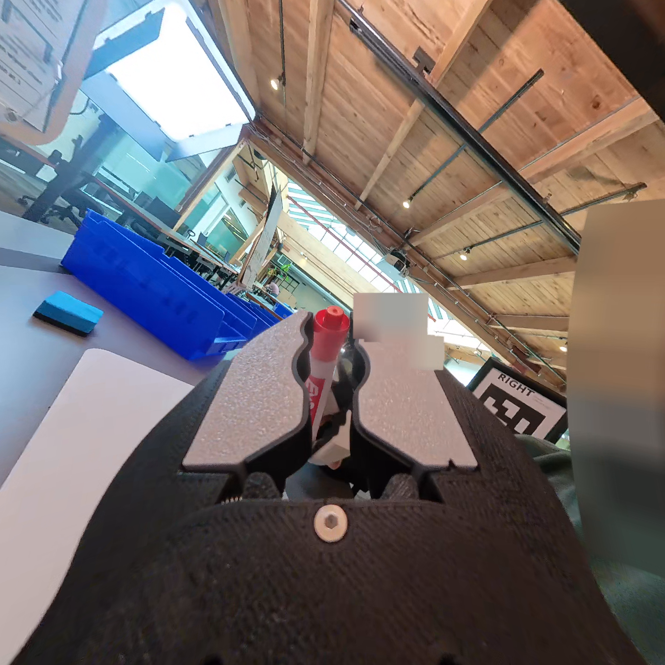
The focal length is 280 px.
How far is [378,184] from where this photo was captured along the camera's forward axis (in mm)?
4611

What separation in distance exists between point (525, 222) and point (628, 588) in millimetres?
4098

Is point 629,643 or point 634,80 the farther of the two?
point 634,80

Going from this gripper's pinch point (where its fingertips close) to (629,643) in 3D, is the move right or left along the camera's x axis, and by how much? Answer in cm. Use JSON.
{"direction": "right", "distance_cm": 4.4}

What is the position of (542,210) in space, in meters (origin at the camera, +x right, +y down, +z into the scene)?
(1.868, -1.083, 2.481)

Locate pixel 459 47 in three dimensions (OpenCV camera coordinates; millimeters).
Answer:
(956, -2139, 2095)

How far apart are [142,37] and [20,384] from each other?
58.6 centimetres

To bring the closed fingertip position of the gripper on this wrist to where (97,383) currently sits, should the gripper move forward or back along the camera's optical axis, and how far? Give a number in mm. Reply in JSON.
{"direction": "forward", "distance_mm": 128}

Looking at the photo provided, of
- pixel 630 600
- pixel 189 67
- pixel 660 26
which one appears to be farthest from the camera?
pixel 660 26

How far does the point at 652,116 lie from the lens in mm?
1666

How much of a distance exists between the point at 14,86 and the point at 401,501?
47.7 cm

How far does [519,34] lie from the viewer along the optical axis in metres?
1.98

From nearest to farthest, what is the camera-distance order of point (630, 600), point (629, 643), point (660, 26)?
point (629, 643) < point (630, 600) < point (660, 26)

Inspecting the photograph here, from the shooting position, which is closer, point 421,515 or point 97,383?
point 421,515

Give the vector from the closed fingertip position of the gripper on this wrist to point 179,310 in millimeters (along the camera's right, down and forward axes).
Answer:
(-249, -27, 311)

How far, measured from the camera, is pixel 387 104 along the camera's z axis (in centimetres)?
321.2

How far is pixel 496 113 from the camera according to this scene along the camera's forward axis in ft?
7.95

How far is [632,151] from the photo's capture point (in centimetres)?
208.5

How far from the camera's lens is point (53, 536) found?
0.15m

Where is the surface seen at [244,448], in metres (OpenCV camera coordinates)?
(-0.021, 0.028, 0.067)

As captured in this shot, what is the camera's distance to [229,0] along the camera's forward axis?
10.499 ft

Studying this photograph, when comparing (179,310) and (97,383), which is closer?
(97,383)

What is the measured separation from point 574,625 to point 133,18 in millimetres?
829

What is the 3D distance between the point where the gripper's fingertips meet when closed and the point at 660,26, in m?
1.83

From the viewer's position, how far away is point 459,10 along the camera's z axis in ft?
6.80

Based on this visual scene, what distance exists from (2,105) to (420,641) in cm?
45.7

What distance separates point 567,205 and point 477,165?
3.259ft
